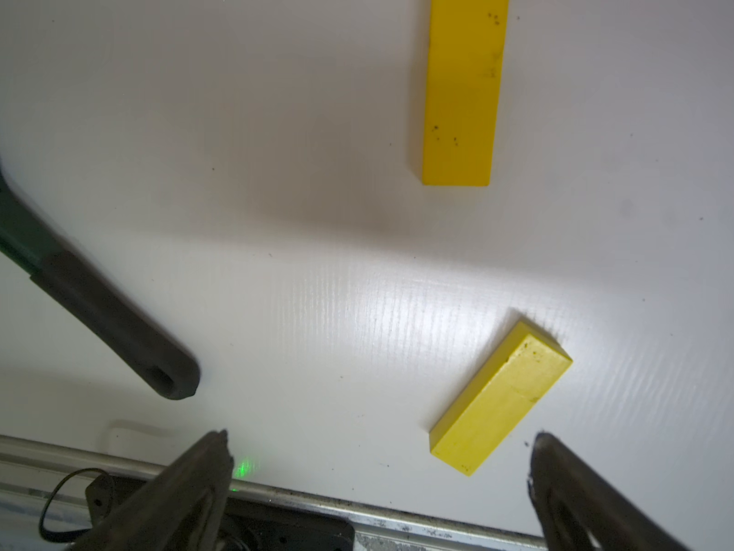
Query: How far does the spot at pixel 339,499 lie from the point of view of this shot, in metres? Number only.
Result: 0.219
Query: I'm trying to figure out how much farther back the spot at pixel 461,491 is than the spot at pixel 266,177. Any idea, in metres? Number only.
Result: 0.040
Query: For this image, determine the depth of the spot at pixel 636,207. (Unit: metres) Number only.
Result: 0.140
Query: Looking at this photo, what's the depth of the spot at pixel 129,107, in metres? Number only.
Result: 0.162
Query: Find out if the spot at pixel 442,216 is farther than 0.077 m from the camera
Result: yes
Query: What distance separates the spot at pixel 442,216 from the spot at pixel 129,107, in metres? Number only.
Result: 0.168
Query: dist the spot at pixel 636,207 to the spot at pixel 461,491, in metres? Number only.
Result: 0.187
